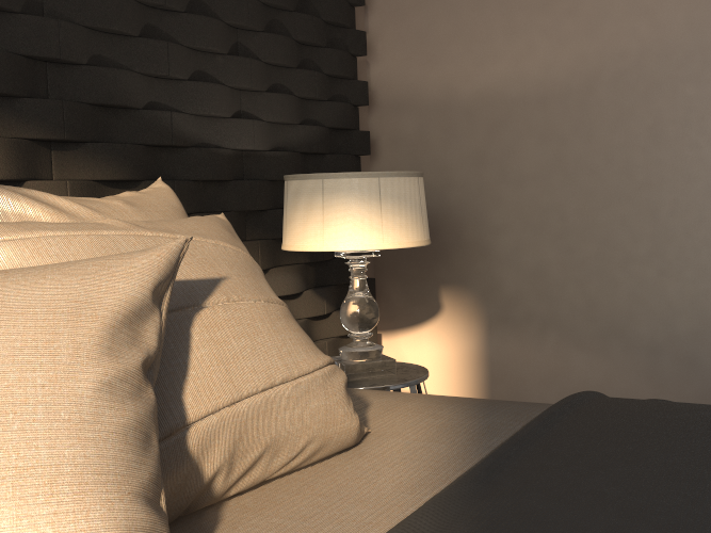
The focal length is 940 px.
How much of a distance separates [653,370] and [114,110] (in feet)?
6.98

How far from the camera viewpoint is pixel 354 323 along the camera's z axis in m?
2.92

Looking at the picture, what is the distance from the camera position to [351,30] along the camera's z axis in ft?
12.2

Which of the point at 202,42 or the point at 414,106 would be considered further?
the point at 414,106

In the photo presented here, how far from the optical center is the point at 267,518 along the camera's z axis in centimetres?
126

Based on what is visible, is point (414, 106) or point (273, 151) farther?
point (414, 106)

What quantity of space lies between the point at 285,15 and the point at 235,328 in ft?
7.18

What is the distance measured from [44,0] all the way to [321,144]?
4.13ft

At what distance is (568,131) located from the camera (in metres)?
3.55

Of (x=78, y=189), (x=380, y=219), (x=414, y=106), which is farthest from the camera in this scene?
(x=414, y=106)

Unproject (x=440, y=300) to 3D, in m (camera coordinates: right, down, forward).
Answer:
(0.36, 0.14, 3.89)

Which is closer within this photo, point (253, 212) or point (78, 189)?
point (78, 189)

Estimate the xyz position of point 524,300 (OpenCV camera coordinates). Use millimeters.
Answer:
(676, 135, 3702)

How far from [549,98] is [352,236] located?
4.18ft

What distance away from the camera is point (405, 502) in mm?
1289

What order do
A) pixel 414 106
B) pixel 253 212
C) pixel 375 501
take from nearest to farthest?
pixel 375 501 < pixel 253 212 < pixel 414 106

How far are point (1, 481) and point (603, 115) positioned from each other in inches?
116

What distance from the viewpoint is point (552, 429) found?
5.04ft

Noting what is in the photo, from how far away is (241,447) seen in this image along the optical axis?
131cm

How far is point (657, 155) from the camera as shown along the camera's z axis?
3387 mm

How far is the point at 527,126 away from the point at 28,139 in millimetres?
1949

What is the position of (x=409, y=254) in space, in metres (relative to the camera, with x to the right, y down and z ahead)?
(0.23, -0.05, 3.95)

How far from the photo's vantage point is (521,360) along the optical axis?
12.2 feet
